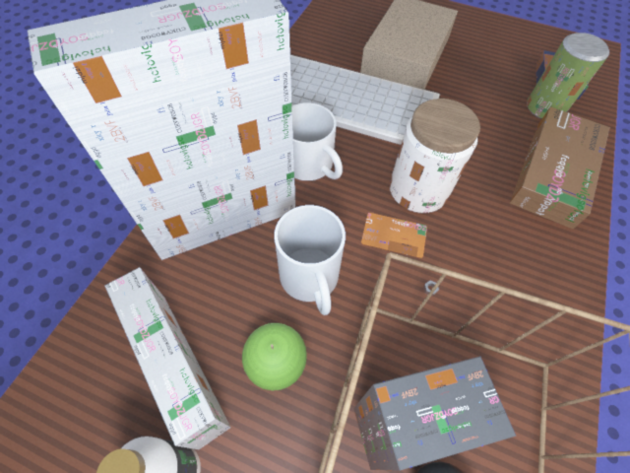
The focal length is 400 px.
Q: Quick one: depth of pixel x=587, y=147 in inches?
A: 23.5
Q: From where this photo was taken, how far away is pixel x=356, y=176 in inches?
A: 24.0
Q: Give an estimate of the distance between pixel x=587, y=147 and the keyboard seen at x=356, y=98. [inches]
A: 14.2
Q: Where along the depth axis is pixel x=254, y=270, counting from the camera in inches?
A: 20.7
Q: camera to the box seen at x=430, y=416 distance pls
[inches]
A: 12.0
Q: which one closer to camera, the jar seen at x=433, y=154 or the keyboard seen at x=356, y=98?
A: jar
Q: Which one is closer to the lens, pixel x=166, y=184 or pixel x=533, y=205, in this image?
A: pixel x=166, y=184
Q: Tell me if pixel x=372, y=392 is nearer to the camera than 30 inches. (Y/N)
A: Y.
